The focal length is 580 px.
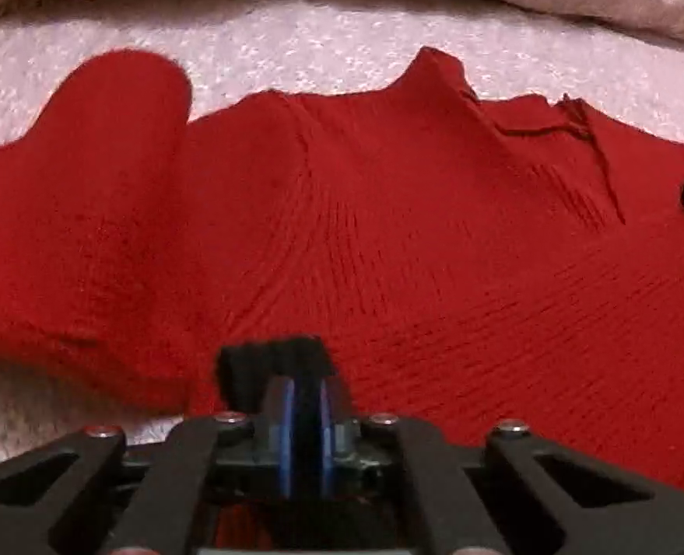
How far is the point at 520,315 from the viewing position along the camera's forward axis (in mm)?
234

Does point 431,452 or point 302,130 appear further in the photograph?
point 302,130

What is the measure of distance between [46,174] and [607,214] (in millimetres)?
287

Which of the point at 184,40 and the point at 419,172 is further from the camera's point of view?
the point at 184,40

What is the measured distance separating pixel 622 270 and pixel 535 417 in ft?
0.35

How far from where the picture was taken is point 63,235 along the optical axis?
16.7cm

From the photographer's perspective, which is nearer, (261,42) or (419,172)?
(419,172)

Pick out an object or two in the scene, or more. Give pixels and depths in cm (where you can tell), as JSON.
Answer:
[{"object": "red knit cardigan", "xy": [426, 234], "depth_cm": 26.1}, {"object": "black cuff", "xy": [274, 362]}]

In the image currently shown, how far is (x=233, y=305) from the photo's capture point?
0.687ft

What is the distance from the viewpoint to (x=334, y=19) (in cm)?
42.3

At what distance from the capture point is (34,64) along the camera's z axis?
1.037 ft

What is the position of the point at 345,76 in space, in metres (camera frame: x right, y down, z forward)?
(0.003, -0.132, 0.368)

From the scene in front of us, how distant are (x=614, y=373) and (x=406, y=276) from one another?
0.320 ft

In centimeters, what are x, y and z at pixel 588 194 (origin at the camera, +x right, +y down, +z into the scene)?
(14.5, -4.8, 31.9)

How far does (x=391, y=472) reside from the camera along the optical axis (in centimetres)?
10.1

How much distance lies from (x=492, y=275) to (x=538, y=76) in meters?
0.26

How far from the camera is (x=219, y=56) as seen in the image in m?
0.36

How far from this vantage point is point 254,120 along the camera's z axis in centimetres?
28.7
